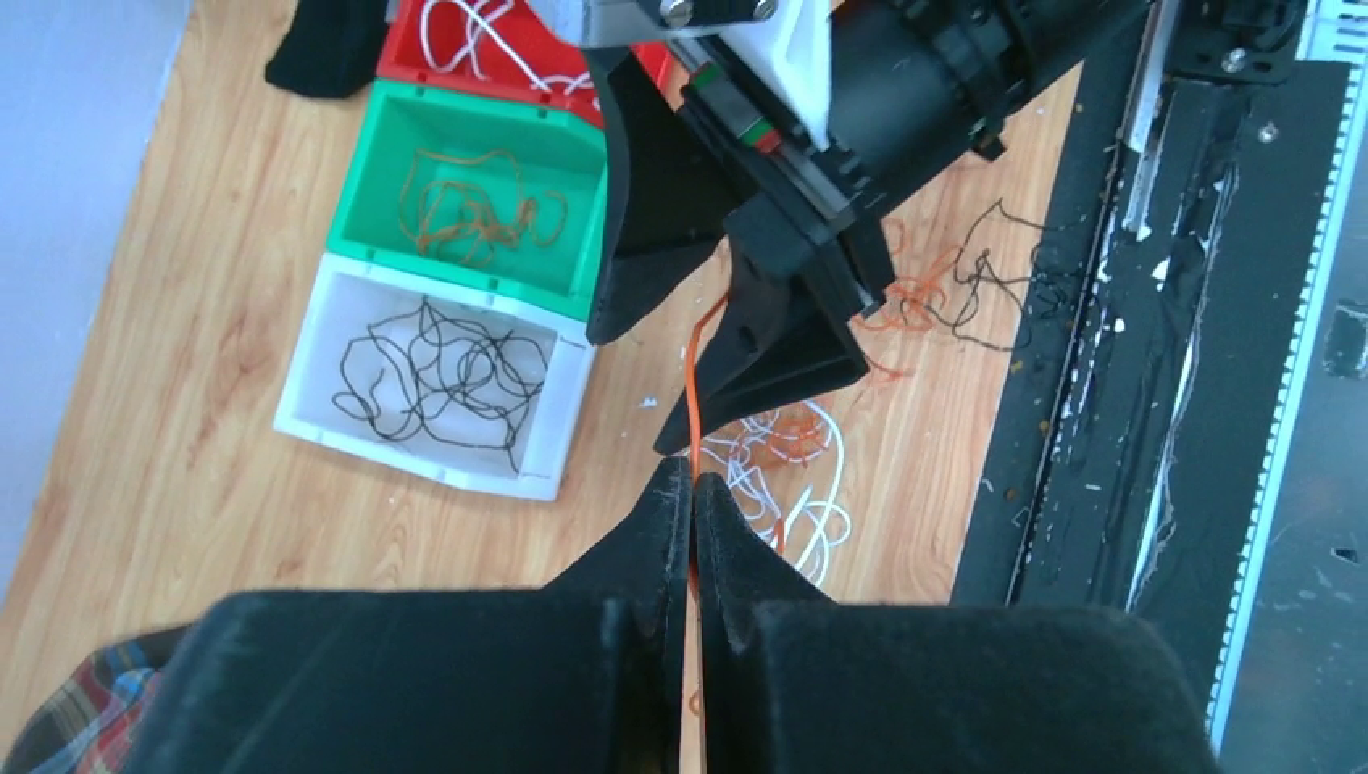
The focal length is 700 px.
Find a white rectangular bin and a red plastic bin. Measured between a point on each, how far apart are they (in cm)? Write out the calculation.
White rectangular bin: at (439, 370), depth ~ 50.8 cm
Red plastic bin: at (405, 52), depth ~ 46.4 cm
Offset across the image ~ 21.2 cm
Depth offset = 50.8 - 46.4 = 4.4 cm
Distance = sqrt(offset across the image**2 + depth offset**2) = sqrt(21.2**2 + 4.4**2) = 21.7 cm
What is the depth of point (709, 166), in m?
0.23
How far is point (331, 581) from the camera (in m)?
0.52
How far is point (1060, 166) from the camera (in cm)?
46.1
